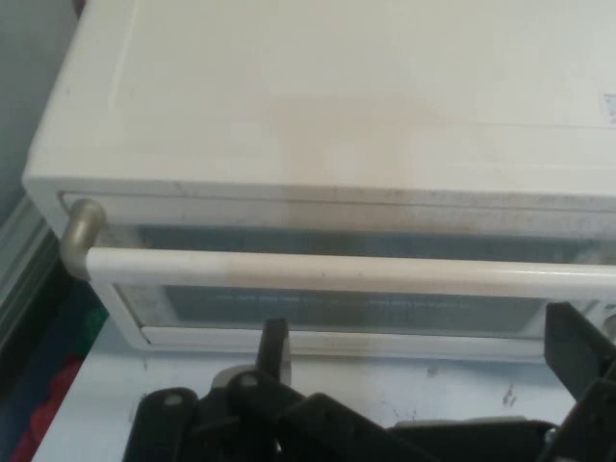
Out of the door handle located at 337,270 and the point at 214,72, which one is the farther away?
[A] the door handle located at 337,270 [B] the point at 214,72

B

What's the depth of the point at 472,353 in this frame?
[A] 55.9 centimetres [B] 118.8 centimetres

A

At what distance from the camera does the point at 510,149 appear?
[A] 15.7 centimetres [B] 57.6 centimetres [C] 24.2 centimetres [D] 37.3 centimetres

D

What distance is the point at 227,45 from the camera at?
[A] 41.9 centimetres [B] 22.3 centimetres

A

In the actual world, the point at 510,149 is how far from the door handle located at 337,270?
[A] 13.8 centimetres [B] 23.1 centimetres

A

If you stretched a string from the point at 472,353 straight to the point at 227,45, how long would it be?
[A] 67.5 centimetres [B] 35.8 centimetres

B

